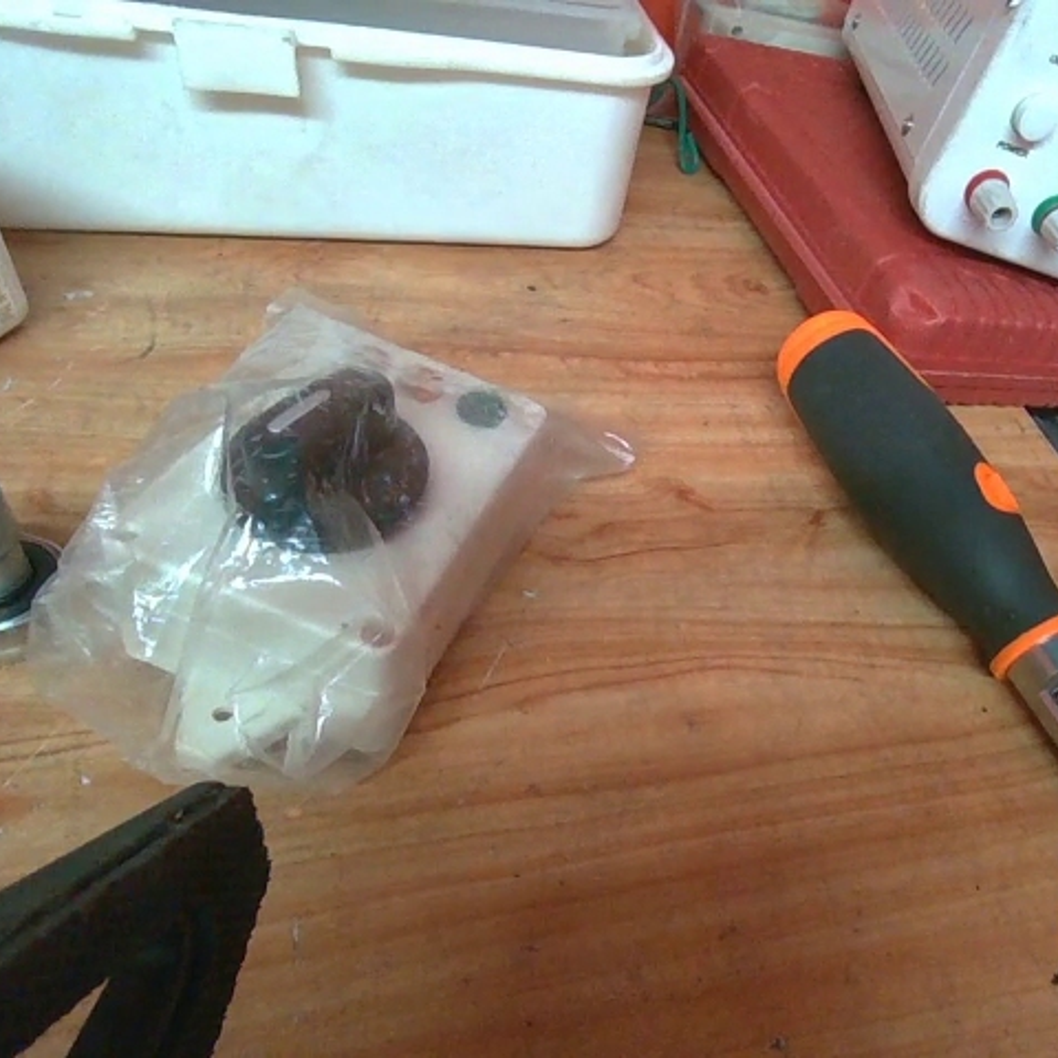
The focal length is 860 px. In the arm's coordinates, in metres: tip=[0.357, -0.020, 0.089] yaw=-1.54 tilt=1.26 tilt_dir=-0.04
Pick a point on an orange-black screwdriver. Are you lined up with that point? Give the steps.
Orange-black screwdriver: at (929, 497)
Spot straight below the gripper: (580, 1020)
Gap right in the image ≈ 0.079 m
Gap up in the image ≈ 0.120 m
Image right, in the arm's axes = (cos(yaw), sin(yaw)) = (cos(-1.54), sin(-1.54)) = (0.031, -1.000)
Image up, in the arm's axes = (-sin(yaw), cos(yaw)) = (1.000, 0.031)
Move = gap right · image right + gap up · image up = 0.079 · (0.031, -1.000) + 0.120 · (1.000, 0.031) = (0.122, -0.075) m
Target = tip + move = (0.357, -0.020) + (0.122, -0.075) = (0.479, -0.095) m
Distance to move = √(0.122² + (-0.075)²) = 0.143 m
Lined up (within 0.02 m)? 0.143 ≥ 0.02, so no
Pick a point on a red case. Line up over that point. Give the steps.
Red case: at (929, 265)
Spot straight below the gripper: (580, 1020)
Gap right in the image ≈ 0.093 m
Gap up in the image ≈ 0.214 m
Image right, in the arm's axes = (cos(yaw), sin(yaw)) = (cos(-1.54), sin(-1.54)) = (0.031, -1.000)
Image up, in the arm's axes = (-sin(yaw), cos(yaw)) = (1.000, 0.031)
Move = gap right · image right + gap up · image up = 0.093 · (0.031, -1.000) + 0.214 · (1.000, 0.031) = (0.217, -0.086) m
Target = tip + move = (0.357, -0.020) + (0.217, -0.086) = (0.574, -0.106) m
Distance to move = √(0.217² + (-0.086)²) = 0.233 m
Already lined up (within 0.02 m)? 0.233 ≥ 0.02, so no
